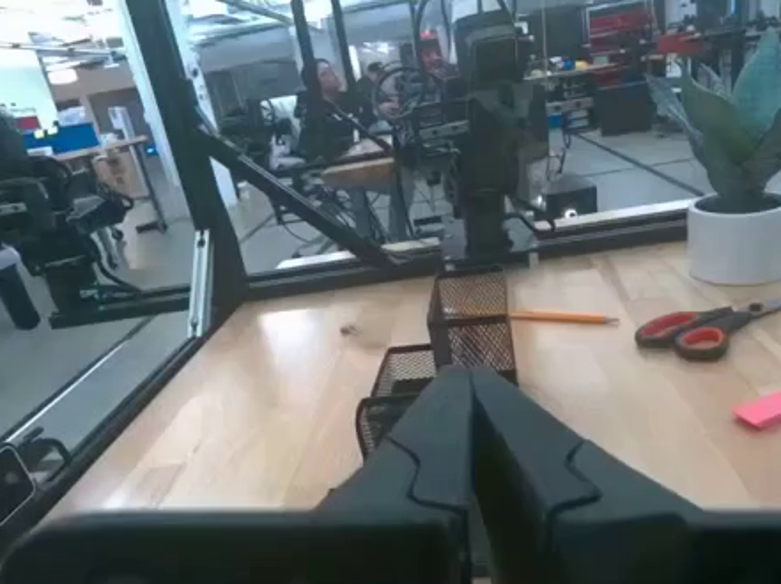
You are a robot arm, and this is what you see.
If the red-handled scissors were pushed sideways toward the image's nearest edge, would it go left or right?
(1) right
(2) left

1

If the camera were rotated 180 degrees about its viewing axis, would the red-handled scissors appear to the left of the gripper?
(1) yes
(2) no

1

